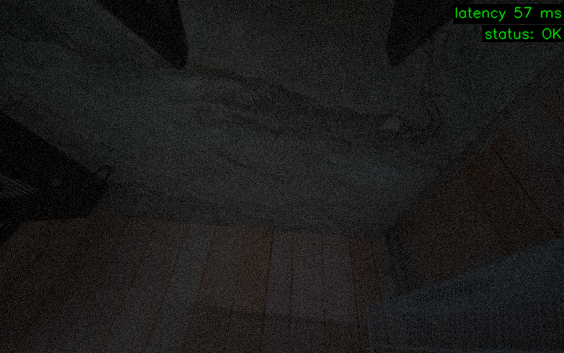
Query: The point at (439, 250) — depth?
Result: 358 mm
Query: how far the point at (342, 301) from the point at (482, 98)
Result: 395 mm
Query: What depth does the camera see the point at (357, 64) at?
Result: 175 mm
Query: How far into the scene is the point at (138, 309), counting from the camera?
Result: 405 mm
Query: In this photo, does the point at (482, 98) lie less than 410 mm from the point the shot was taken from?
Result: yes
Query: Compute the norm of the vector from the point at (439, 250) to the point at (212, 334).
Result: 442 mm
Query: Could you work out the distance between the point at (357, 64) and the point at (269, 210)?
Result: 279 mm
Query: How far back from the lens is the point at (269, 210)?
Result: 391 mm
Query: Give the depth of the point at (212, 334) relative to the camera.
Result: 387 mm
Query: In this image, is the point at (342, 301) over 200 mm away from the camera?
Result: yes
